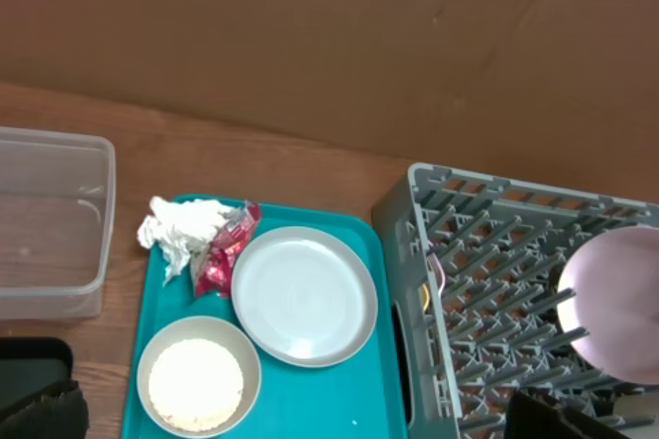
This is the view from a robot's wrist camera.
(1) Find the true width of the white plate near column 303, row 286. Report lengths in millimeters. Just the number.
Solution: 187
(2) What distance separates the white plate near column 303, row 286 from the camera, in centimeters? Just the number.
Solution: 56.6
